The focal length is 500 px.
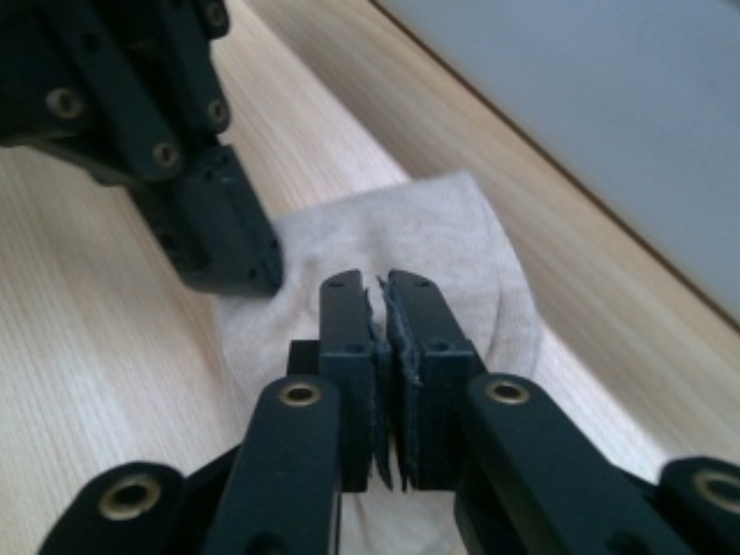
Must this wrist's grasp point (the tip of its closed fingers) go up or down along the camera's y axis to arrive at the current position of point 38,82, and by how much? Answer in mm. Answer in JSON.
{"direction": "up", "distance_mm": 39}

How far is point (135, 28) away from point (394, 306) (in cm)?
7.6

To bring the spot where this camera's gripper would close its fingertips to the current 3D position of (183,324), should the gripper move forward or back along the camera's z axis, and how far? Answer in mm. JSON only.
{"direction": "forward", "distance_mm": 39}

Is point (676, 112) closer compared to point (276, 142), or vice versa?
point (676, 112)

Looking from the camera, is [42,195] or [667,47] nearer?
[667,47]

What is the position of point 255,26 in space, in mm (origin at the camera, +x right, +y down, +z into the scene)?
(-50, -110, 215)

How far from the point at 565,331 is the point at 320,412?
115 mm

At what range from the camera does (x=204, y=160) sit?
113mm

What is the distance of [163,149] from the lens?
0.100 metres

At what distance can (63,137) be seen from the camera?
8.8 centimetres

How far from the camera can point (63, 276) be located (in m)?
0.158

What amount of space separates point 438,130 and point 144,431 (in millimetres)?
144

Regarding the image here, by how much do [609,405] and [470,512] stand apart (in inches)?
3.83

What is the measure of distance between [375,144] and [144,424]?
12.3 cm

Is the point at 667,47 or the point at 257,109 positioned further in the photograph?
the point at 257,109

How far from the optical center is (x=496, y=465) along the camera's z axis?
0.058 metres

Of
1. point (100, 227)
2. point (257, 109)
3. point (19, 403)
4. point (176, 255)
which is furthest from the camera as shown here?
point (257, 109)

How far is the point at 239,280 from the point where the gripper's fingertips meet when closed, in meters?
0.034

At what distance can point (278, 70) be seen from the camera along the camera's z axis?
0.667 ft

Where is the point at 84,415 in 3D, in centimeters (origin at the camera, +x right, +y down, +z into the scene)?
(-8.2, 4.0, 13.9)

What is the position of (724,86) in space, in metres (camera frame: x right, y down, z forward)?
(0.079, -0.043, 0.118)

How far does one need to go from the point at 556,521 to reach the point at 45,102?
0.094 metres

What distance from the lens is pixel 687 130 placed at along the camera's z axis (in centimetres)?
13.2

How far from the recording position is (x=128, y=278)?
15.9 cm

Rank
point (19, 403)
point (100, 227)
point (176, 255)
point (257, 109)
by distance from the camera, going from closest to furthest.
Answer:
point (176, 255) → point (19, 403) → point (100, 227) → point (257, 109)

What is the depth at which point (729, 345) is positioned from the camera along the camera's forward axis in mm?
157

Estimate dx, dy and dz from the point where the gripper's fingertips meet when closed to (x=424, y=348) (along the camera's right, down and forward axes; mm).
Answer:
(7, 3, -43)
